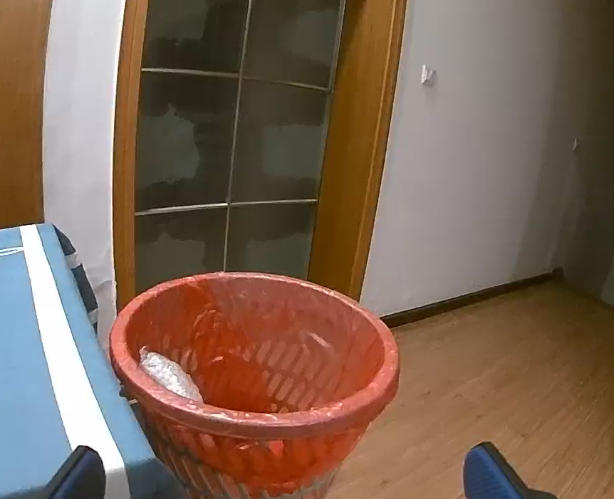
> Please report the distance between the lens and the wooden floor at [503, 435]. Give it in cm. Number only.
141.1
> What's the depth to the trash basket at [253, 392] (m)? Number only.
0.568
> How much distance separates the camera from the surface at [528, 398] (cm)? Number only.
166.8
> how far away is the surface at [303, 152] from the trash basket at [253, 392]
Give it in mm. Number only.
1409
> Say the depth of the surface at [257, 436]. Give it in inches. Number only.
11.4
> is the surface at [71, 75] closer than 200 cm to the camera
Yes
